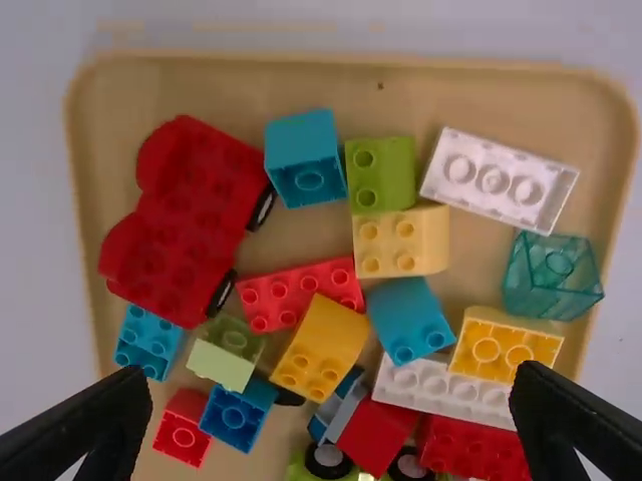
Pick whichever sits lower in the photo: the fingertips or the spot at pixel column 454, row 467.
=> the spot at pixel column 454, row 467
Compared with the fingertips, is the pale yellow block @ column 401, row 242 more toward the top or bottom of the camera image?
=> top
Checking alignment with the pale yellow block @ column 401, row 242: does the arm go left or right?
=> right
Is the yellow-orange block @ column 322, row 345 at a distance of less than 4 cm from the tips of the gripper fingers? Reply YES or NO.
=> NO
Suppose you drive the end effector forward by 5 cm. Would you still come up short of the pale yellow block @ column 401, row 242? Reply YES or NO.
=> YES
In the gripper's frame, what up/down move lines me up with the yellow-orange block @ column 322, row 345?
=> down: 5.5 cm
